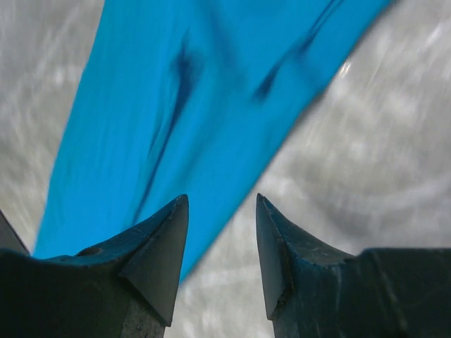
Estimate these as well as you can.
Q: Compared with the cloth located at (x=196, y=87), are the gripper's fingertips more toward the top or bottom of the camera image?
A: bottom
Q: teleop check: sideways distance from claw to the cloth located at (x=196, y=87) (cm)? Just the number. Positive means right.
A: -2.3
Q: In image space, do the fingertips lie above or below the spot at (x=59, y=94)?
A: below
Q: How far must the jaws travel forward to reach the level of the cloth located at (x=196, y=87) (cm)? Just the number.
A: 10.6
